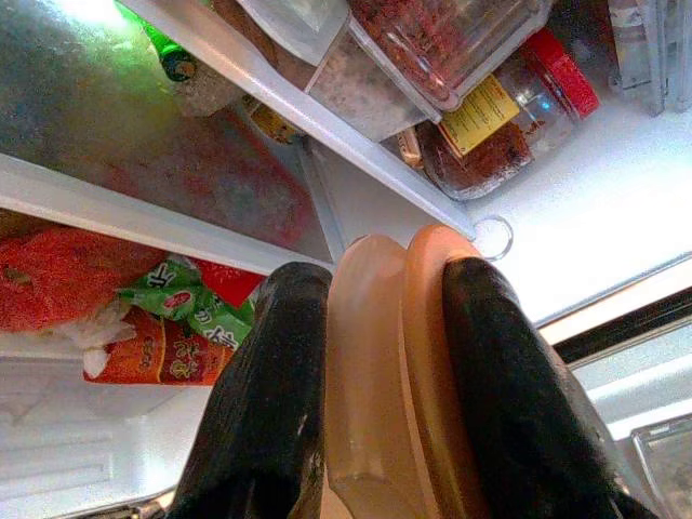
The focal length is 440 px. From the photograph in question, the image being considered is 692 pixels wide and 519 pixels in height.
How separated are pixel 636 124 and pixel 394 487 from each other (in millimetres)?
461

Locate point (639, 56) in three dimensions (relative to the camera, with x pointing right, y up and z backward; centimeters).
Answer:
(21.8, 15.3, -32.7)

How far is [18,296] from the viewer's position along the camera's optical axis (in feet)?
1.241

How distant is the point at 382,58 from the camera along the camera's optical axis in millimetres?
244

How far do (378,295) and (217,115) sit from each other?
1.530ft

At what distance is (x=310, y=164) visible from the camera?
606 millimetres

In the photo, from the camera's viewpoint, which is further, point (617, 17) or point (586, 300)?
point (586, 300)

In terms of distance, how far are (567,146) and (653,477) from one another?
0.299 m

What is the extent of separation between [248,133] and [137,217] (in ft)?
0.785

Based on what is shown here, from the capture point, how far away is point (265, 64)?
21.4 centimetres

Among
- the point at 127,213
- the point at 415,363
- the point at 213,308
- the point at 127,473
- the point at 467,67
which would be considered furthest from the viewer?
the point at 127,473

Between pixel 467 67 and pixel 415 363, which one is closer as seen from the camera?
pixel 415 363

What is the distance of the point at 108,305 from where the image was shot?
424mm

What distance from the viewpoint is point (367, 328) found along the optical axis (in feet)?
0.260

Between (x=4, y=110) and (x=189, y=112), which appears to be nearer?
(x=4, y=110)

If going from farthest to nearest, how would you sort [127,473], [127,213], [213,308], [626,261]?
[127,473], [213,308], [626,261], [127,213]

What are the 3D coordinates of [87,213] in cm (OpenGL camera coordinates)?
(-17.4, 3.1, -28.8)

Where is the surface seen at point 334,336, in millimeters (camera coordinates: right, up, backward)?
(-3, -14, -80)

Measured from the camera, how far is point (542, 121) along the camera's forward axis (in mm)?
367

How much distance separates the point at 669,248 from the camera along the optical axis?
38.9 cm

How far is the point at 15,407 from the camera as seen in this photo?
553 millimetres

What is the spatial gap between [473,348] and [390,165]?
280 mm

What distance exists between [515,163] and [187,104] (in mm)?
325
